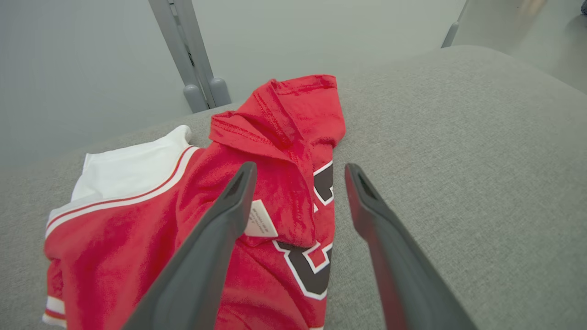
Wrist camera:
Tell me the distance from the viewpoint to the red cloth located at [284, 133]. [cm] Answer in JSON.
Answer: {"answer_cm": 18.2}
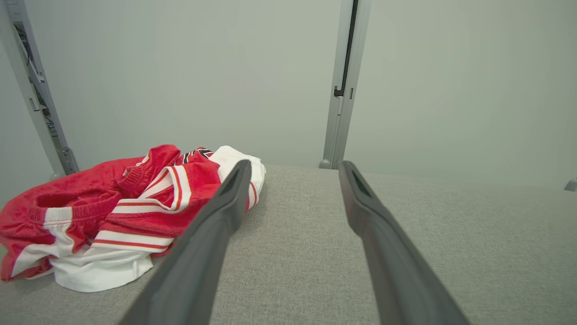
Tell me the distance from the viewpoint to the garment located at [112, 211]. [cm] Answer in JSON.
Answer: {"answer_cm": 23.6}
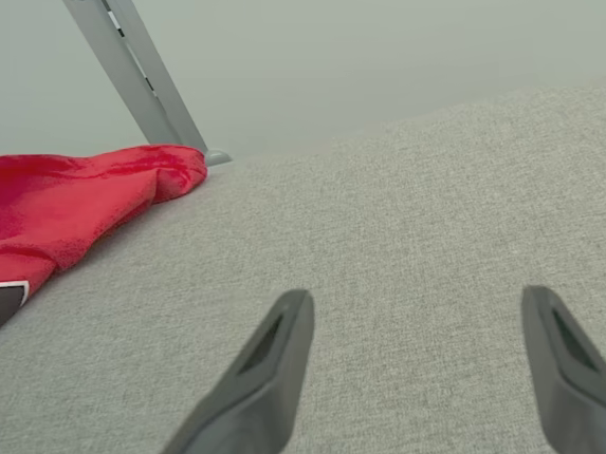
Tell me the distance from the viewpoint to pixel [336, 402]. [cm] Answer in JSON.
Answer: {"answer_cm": 21.0}
